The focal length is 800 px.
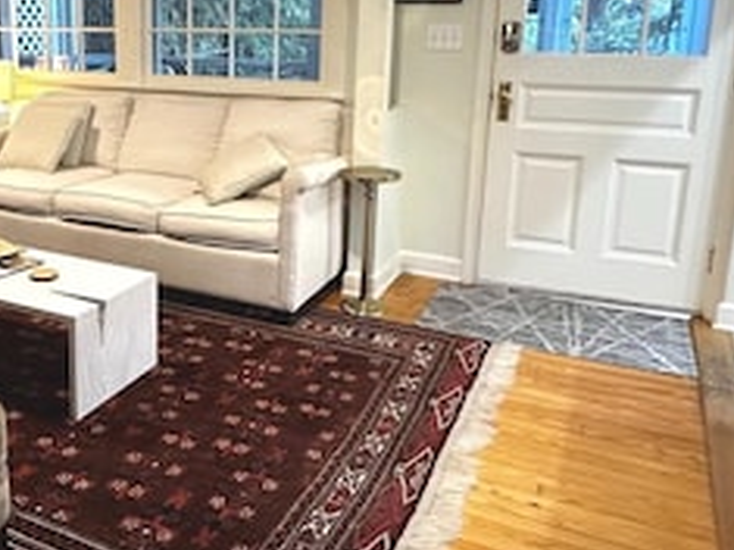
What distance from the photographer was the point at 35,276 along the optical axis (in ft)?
8.55

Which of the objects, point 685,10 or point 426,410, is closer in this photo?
point 426,410

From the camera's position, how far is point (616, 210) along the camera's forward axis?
151 inches

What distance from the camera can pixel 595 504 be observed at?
243 centimetres

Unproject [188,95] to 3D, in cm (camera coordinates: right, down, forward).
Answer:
(-97, -98, 416)

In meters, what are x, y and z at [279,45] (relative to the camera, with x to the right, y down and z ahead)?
(-0.47, -1.20, 4.06)

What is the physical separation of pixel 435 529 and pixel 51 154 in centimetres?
274

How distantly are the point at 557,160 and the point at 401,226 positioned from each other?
77cm

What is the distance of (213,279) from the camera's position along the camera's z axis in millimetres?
3396

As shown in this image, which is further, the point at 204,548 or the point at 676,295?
the point at 676,295

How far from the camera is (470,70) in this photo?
149 inches

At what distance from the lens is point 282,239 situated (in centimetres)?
325

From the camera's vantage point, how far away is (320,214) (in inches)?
137

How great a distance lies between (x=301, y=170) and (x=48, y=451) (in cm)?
153

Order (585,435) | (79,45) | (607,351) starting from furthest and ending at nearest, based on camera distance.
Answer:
(79,45)
(607,351)
(585,435)

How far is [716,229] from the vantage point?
3731 millimetres

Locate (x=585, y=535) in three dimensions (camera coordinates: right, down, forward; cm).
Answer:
(52, 65, 229)

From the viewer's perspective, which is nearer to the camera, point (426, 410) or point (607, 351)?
point (426, 410)

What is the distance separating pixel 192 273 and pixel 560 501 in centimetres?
172

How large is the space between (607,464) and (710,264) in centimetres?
149

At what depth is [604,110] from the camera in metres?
3.70

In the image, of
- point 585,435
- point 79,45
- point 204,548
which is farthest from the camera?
point 79,45

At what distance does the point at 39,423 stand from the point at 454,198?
228 cm
